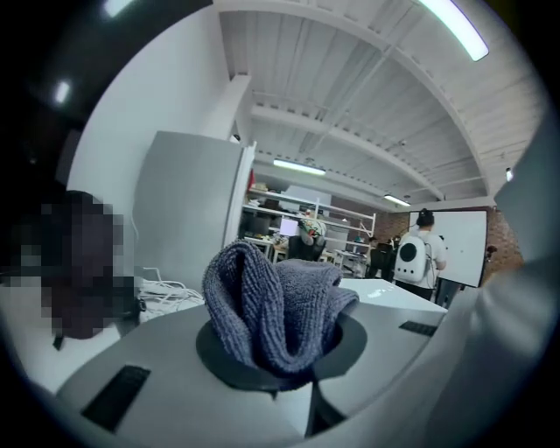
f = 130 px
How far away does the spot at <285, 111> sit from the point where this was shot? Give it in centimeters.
175.9 centimeters
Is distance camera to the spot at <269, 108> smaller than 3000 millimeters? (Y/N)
Y
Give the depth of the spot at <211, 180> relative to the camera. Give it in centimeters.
55.9 centimeters
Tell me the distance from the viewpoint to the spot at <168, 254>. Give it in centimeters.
51.8 centimeters
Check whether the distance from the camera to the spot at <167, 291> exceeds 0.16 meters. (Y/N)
Y
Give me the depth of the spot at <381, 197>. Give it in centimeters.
384.2 centimeters
